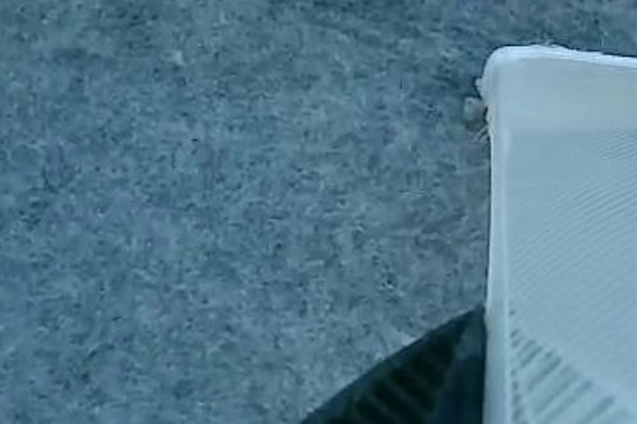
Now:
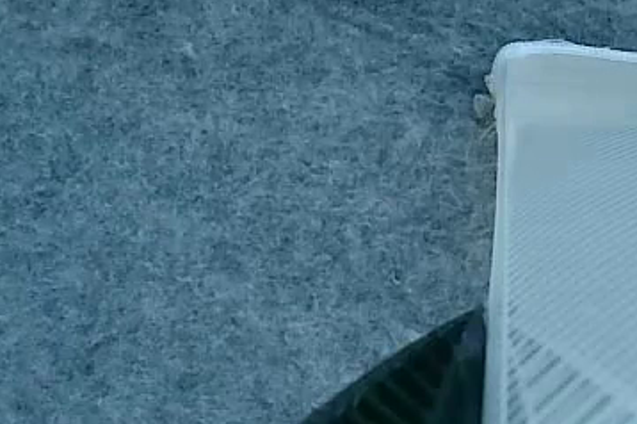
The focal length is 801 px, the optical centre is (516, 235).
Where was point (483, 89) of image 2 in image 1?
[473, 93]
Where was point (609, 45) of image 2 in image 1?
[597, 47]
